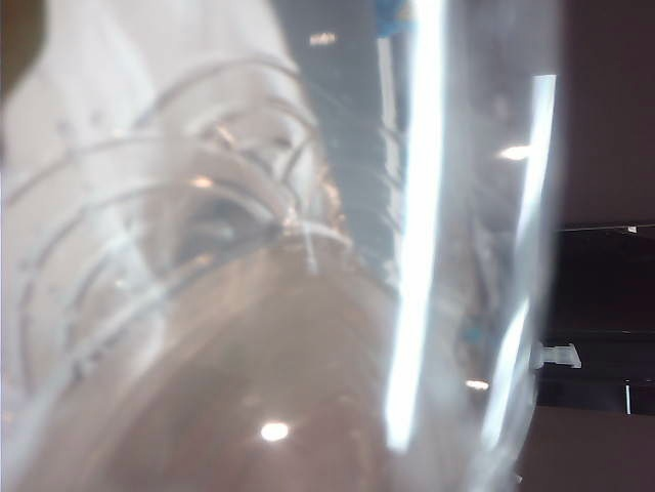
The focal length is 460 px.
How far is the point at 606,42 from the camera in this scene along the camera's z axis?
0.46 m

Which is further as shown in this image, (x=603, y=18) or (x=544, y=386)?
(x=544, y=386)

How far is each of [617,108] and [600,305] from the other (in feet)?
0.67

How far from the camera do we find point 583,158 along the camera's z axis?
48.6 centimetres

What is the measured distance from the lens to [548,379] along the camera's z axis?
0.53 metres

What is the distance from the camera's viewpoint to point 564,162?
496 mm

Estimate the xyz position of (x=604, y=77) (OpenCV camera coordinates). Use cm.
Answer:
(27.2, -16.7, 46.8)

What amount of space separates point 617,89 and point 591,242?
0.507ft

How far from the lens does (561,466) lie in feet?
1.76

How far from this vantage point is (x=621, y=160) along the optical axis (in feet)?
1.54

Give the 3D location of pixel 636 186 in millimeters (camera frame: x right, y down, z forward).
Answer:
(302, -58, 466)

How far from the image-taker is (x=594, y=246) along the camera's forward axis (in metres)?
0.49

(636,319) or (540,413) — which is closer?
(636,319)

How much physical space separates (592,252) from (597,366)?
0.12 meters

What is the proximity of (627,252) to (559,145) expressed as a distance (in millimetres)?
130

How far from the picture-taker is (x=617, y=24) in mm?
457

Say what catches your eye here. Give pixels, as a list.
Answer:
- mineral water bottle (307, 256)
